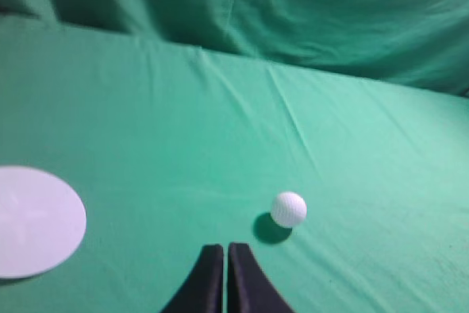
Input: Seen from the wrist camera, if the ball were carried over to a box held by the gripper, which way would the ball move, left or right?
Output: left
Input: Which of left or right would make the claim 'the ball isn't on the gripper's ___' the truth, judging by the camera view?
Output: left
